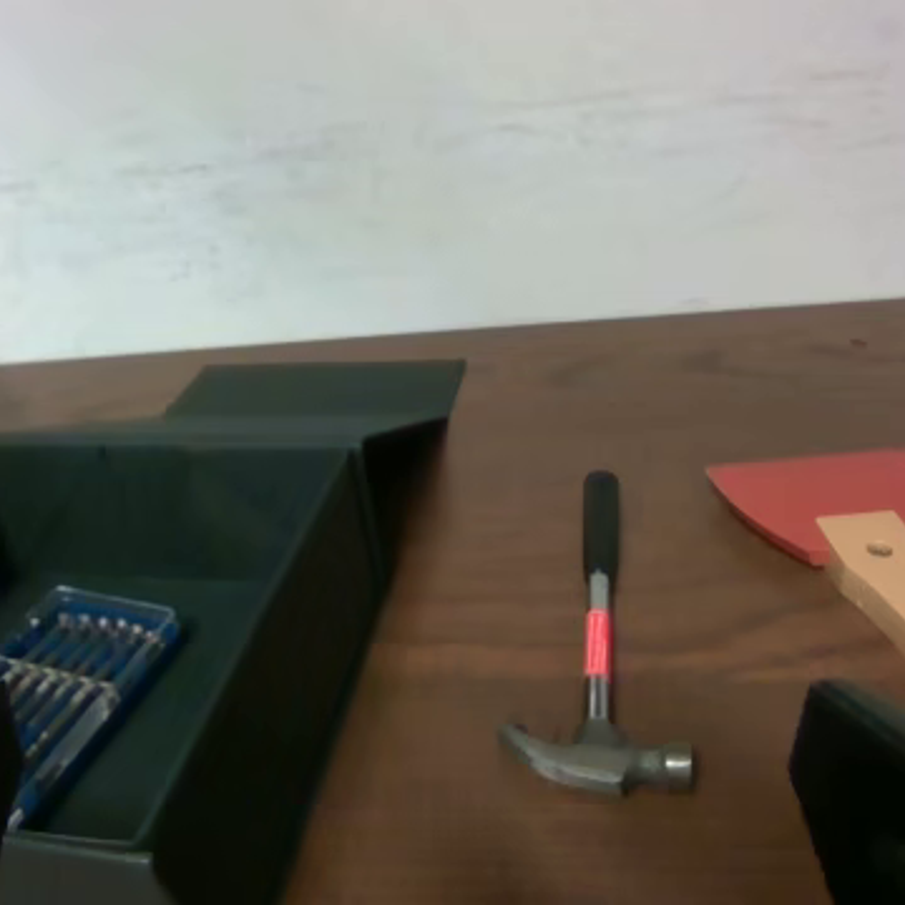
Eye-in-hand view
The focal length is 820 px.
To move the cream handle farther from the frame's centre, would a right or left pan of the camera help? left
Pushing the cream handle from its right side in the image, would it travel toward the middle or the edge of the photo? the middle
